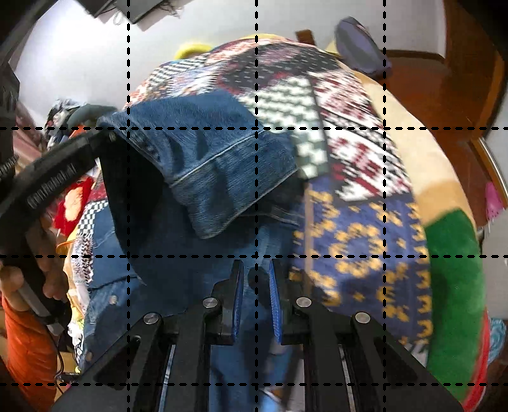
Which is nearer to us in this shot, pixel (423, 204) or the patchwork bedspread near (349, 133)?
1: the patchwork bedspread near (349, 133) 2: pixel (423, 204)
2
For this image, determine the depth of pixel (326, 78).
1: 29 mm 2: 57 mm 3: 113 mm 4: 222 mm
4
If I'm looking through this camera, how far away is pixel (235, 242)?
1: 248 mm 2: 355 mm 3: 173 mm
3
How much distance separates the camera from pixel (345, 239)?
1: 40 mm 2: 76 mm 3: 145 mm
3
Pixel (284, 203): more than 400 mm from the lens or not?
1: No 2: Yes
1
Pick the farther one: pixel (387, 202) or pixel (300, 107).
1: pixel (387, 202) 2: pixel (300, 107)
2
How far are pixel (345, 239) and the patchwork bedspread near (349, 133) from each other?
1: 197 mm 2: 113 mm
2
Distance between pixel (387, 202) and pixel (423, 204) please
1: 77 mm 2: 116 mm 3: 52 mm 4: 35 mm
4
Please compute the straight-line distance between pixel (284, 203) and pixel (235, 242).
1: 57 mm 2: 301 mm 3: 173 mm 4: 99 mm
1
